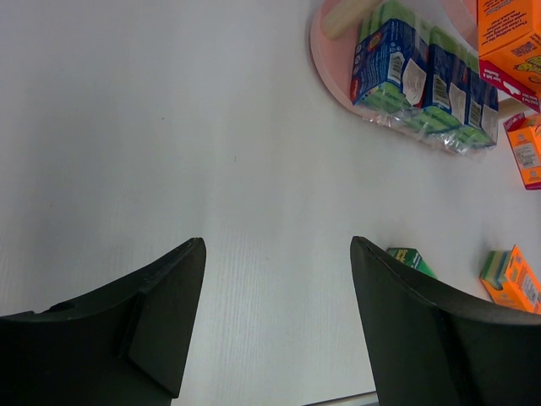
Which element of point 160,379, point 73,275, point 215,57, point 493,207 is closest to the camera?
point 160,379

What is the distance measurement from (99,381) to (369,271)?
0.287 feet

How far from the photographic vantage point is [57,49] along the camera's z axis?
0.962 feet

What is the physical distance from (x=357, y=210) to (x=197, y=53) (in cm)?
27.5

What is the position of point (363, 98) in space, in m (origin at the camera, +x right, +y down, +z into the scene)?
(0.105, -0.125, 0.392)

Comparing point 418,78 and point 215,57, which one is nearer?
point 215,57

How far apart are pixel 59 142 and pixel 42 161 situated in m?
0.022

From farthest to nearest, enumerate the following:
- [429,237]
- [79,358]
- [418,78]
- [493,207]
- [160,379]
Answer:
[493,207]
[429,237]
[418,78]
[160,379]
[79,358]

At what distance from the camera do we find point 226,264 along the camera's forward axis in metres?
0.350

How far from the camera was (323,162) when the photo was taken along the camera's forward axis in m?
0.426

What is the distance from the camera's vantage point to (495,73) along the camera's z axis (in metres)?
0.280

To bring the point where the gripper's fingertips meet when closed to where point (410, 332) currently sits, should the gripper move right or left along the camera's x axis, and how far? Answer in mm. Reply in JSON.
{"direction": "right", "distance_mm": 33}

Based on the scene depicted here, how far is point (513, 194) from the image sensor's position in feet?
2.150

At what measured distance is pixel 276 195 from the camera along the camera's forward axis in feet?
1.273

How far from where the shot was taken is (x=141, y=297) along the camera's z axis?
83mm

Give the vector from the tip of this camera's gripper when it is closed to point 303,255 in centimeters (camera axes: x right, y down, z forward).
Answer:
(3.3, 4.2, 24.8)

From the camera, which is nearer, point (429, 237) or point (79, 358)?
point (79, 358)

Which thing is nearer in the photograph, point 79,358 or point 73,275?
point 79,358

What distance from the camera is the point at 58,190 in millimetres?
283

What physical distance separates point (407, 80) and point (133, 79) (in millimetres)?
302

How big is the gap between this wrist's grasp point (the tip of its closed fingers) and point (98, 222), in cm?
21.7

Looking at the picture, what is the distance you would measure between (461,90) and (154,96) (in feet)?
1.262

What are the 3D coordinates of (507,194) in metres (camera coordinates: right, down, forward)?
(0.459, -0.017, 0.644)

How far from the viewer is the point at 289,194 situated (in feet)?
1.300

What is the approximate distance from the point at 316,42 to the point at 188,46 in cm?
16.0

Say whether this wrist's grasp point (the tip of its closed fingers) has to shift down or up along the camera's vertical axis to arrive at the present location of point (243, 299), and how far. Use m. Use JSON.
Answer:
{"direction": "down", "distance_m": 0.084}

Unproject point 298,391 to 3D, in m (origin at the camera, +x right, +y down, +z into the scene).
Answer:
(0.028, 0.215, 0.376)
